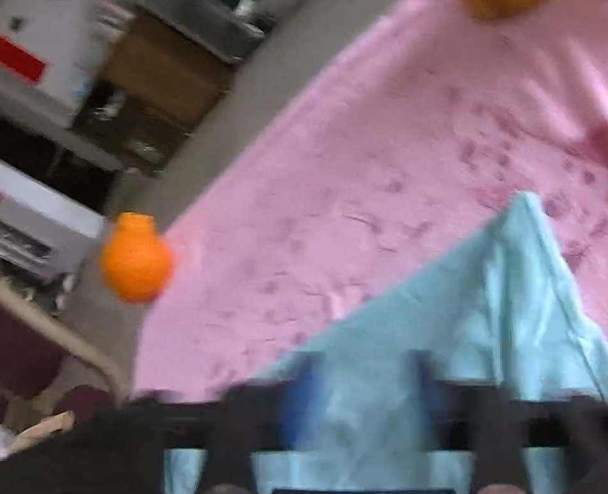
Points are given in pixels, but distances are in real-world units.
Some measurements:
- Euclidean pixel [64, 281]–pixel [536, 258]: 4.39 meters
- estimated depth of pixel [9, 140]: 3.29 meters
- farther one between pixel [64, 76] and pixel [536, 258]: pixel [64, 76]
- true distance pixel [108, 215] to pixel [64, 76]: 1.26 meters
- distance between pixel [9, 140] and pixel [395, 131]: 3.96 meters
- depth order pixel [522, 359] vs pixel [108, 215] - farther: pixel [108, 215]
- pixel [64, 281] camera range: 3.92 meters
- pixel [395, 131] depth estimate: 0.37 meters
